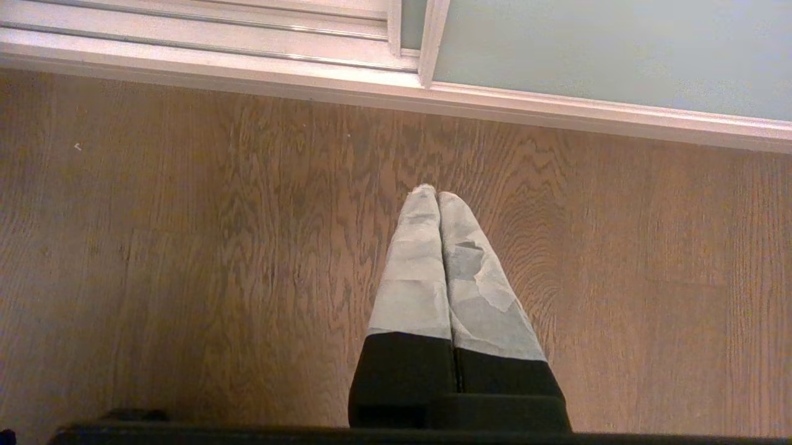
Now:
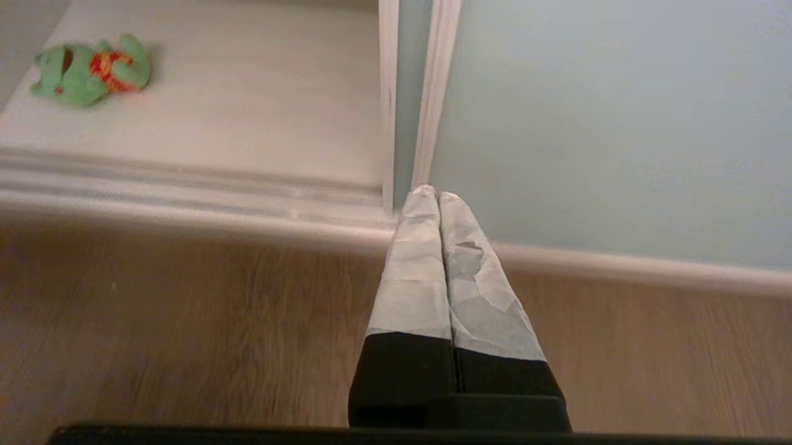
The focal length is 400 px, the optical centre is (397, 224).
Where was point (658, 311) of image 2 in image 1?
[704, 177]
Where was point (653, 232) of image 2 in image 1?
[740, 77]
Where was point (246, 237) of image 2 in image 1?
[222, 82]
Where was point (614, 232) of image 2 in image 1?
[687, 76]
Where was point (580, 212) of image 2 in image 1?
[653, 46]
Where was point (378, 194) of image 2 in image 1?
[382, 25]
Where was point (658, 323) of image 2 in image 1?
[701, 190]
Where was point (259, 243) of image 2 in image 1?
[239, 91]
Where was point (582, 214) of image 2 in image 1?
[655, 50]
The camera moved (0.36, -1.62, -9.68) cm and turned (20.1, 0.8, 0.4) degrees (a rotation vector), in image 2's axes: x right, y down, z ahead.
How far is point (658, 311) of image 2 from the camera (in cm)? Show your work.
Match in image 1: (704, 177)
Lens distortion: small
With the camera's turn undone = (704, 177) rotated by (-20.1, -0.8, -0.4) degrees = (701, 317)
Shift in x = 701 - 658 = 43 px
Pixels from centre = 701 - 397 = 304 px
Depth = (focal length × move right - pixels from centre × move ahead) / shift = (400 × 0.36 - 304 × (-9.68)) / 43 = (144 - (-2942.72)) / 43 = 3086.72 / 43 = 71.8 cm
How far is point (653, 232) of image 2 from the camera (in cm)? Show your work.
Match in image 1: (740, 77)
Lens distortion: small
With the camera's turn undone = (740, 77) rotated by (-20.1, -0.8, -0.4) degrees = (709, 222)
Shift in x = 709 - 653 = 56 px
Pixels from centre = 709 - 397 = 312 px
Depth = (focal length × move right - pixels from centre × move ahead) / shift = (400 × 0.36 - 312 × (-9.68)) / 56 = (144 - (-3020.16)) / 56 = 3164.16 / 56 = 56.5 cm
